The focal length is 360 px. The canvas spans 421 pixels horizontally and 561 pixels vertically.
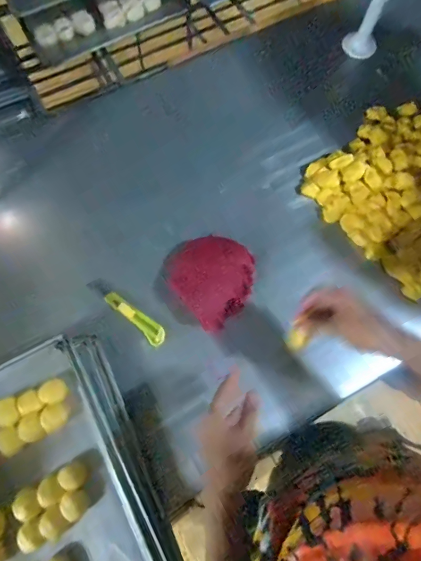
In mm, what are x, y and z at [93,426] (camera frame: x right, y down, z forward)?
(-180, 225, 553)

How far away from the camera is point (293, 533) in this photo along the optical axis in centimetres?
36.8

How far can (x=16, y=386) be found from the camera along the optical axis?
2.785 ft

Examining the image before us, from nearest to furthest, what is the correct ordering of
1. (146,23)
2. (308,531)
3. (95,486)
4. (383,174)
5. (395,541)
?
(395,541) < (308,531) < (95,486) < (383,174) < (146,23)

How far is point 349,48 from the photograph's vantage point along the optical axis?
2.749 feet

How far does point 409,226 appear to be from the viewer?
657 mm

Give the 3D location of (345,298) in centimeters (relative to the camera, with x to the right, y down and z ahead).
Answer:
(18.6, 2.5, 49.7)

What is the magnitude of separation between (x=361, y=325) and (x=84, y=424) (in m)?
0.435

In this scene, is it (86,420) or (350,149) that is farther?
(350,149)

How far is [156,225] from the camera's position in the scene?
0.929 m

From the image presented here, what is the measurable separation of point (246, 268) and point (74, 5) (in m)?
0.619

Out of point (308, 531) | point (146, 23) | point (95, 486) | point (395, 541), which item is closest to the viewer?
point (395, 541)

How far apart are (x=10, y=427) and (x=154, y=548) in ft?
0.898

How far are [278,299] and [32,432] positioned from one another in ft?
1.786

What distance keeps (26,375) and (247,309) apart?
584mm

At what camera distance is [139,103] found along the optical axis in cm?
87.0

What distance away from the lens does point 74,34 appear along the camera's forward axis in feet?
2.423

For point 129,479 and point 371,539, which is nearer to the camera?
point 371,539

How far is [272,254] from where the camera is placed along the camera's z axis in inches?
32.12

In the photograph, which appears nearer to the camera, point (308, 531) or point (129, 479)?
point (308, 531)

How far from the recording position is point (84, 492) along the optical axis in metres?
0.525

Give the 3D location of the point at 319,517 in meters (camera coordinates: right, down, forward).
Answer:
(0.108, 0.235, 0.356)

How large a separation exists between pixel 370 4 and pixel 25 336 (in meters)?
1.078
